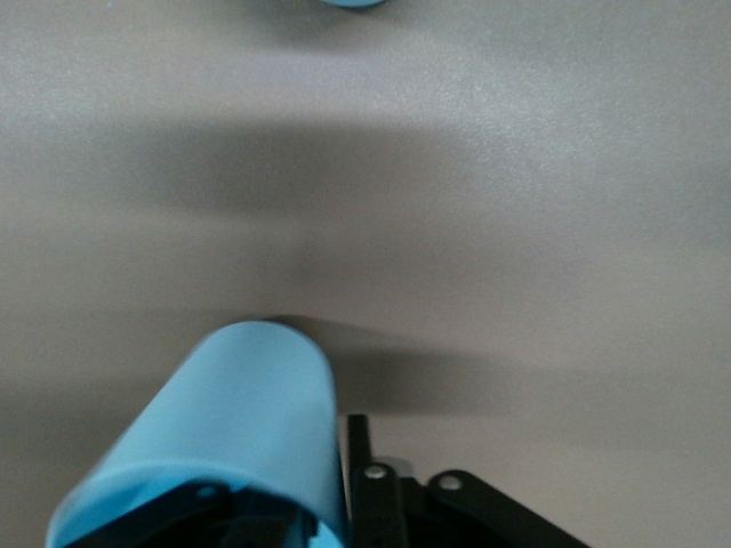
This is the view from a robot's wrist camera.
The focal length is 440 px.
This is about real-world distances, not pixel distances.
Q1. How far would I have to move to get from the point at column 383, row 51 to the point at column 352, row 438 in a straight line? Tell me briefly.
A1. Straight line: 12.8 cm.

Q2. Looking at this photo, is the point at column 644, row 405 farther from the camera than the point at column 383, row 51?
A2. yes

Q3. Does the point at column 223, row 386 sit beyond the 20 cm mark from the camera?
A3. no

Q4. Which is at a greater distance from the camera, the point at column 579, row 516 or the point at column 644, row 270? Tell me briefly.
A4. That's the point at column 579, row 516.

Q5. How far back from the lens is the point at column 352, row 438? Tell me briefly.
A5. 14.0 cm from the camera.

